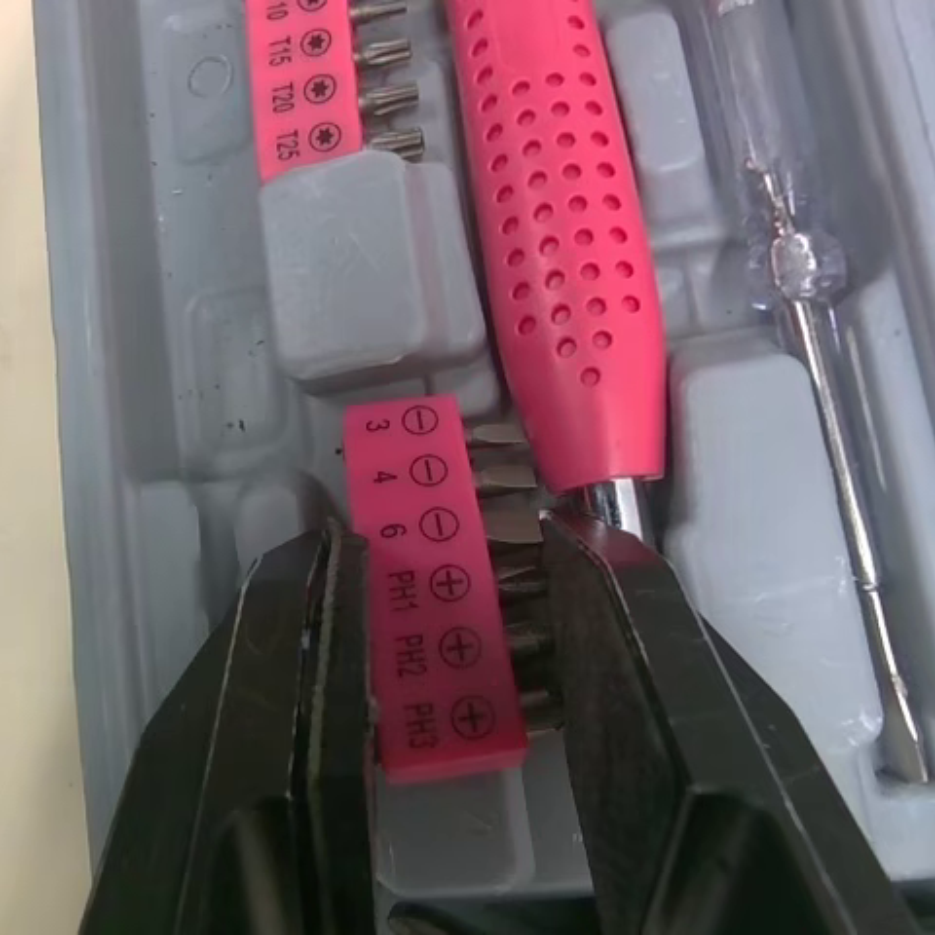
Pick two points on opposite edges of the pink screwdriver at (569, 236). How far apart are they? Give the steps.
Actual size ≈ 2.1 cm
Endpoints: (482, 251), (643, 225)
Size in the image = √((643 − 482)² + (251 − 225)²) = 163 px
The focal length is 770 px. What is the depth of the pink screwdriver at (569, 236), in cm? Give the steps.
Distance from the camera = focal length × actual size ÷ size in the image = 770 × 2.1 ÷ 163 = 9.9 cm
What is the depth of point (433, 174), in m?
0.10
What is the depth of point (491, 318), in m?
0.11
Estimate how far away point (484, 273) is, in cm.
10.9
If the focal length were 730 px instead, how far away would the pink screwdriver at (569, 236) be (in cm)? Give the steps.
Distance from the camera = focal length × actual size ÷ size in the image = 730 × 2.1 ÷ 163 = 9.4 cm
